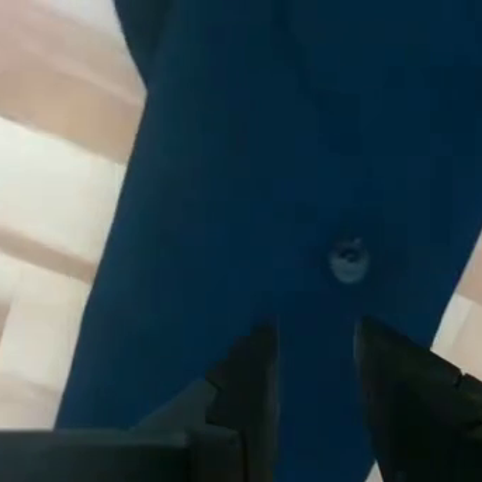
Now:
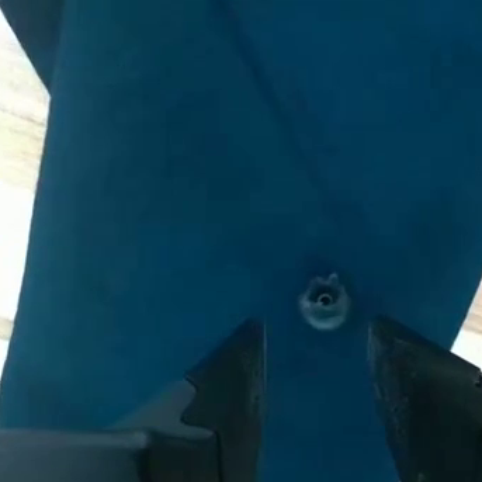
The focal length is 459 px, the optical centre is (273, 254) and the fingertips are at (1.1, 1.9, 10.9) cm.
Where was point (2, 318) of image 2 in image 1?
[89, 263]
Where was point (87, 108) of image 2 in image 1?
[176, 99]
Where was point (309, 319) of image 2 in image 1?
[335, 273]
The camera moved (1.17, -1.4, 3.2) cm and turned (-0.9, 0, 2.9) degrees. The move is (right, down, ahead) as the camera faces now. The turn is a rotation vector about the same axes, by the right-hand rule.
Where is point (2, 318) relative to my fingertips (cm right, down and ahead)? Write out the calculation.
Same point in image 1: (89, 263)
Lens distortion: small
Without the rotation = (89, 263) rotated by (0.9, 0, -2.9) degrees = (90, 265)
Shift in x = 90 − 2 = 88 px
Pixels from centre = 90 − 273 = -183 px
Depth = (focal length × move right − pixels from centre × move ahead) / shift = (459 × 1.17 − (-183) × 3.2) / 88 = (537.03 − (-585.6)) / 88 = 1122.63 / 88 = 12.8 cm
Right of the camera = (x − centre x) × depth / focal length = (2 − 273) × 12.8 / 459 = -7.6 cm
Down from the camera = (y − centre y) × depth / focal length = (318 − 254) × 12.8 / 459 = 1.8 cm
From the fingertips = (right, down, depth) − fingertips = (-7.6, 1.8, 12.8) − (1.1, 1.9, 10.9) = (-8.7, -0.1, 1.9) cm
Between the fingers? no
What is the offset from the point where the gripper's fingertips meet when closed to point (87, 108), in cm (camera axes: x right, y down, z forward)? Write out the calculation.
Same point in image 1: (176, 99)
Lens distortion: small
Without the rotation = (176, 99) rotated by (0.9, 0, -2.9) degrees = (168, 96)
Shift in x = 168 − 87 = 81 px
Pixels from centre = 168 − 273 = -105 px
Depth = (focal length × move right − pixels from centre × move ahead) / shift = (459 × 1.17 − (-105) × 3.2) / 81 = (537.03 − (-336)) / 81 = 873.03 / 81 = 10.8 cm
Right of the camera = (x − centre x) × depth / focal length = (87 − 273) × 10.8 / 459 = -4.4 cm
Down from the camera = (y − centre y) × depth / focal length = (108 − 254) × 10.8 / 459 = -3.4 cm
From the fingertips = (right, down, depth) − fingertips = (-4.4, -3.4, 10.8) − (1.1, 1.9, 10.9) = (-5.5, -5.3, -0.1) cm
Between the fingers? no
